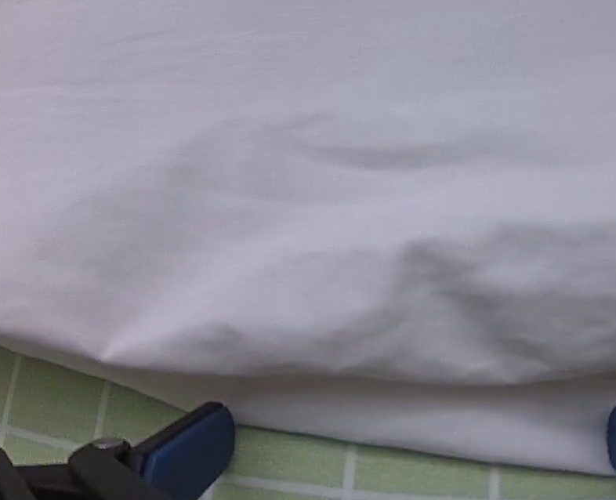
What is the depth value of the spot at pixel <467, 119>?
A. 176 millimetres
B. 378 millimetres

A

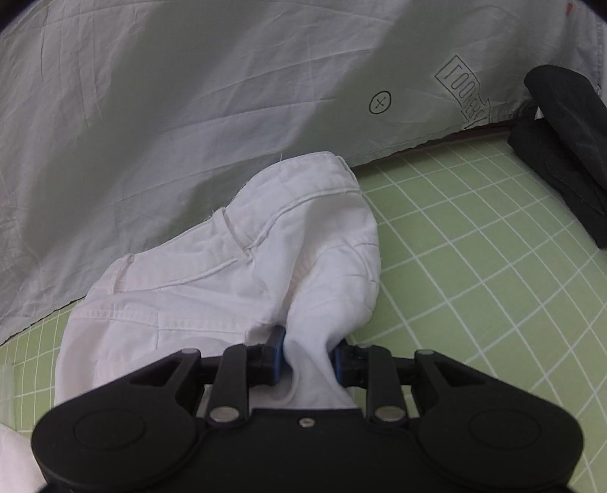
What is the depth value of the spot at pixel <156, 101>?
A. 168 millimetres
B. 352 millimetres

A

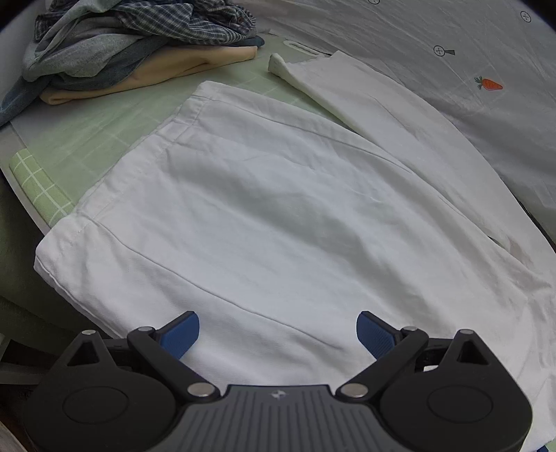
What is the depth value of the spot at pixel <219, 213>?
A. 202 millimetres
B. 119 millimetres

A

